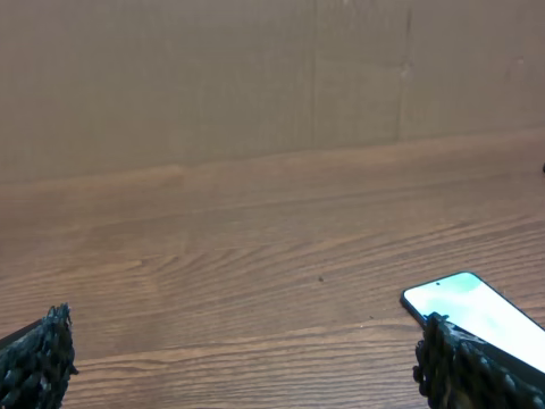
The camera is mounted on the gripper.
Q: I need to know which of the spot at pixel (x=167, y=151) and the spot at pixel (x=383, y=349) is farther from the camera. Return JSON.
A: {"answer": "spot at pixel (x=167, y=151)"}
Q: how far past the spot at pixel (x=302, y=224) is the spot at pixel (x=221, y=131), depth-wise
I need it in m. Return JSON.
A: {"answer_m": 0.160}
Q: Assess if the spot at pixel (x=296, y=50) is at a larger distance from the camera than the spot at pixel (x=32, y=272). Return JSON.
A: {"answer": true}
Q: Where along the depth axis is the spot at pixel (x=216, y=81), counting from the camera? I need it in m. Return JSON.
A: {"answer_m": 0.557}
